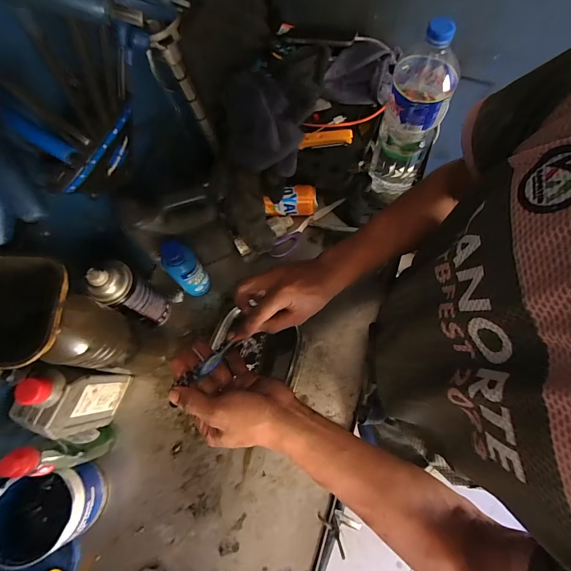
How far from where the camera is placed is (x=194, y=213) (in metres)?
0.476

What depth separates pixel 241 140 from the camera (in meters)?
0.526

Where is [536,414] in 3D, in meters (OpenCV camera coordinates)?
(0.159, 0.080, 0.201)

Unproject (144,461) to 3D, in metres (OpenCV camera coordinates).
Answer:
(-0.216, 0.269, 0.541)

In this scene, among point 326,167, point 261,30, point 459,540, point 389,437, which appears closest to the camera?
point 459,540

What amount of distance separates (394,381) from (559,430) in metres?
0.211

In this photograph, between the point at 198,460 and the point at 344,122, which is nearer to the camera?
the point at 198,460

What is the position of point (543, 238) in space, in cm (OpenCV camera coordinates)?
(16.6, -3.1, 19.8)

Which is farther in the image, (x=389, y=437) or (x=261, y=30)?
(x=261, y=30)

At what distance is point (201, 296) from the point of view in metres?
0.609

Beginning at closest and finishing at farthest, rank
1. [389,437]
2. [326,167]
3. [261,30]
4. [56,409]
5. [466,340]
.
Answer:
[466,340], [56,409], [389,437], [326,167], [261,30]

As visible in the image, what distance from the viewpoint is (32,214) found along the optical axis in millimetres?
260

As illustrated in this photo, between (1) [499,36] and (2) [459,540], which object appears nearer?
(2) [459,540]

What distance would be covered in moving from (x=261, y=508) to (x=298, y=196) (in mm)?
508

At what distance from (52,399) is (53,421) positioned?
1.00 inches

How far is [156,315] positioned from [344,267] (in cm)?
32.6

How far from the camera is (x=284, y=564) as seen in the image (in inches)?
19.45

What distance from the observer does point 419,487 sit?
13.75 inches

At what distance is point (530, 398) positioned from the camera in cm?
20.6

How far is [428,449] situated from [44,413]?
1.546ft

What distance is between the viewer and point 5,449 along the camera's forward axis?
0.443 meters

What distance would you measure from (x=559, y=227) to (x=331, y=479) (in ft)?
0.994

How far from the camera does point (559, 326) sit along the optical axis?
19.1 cm
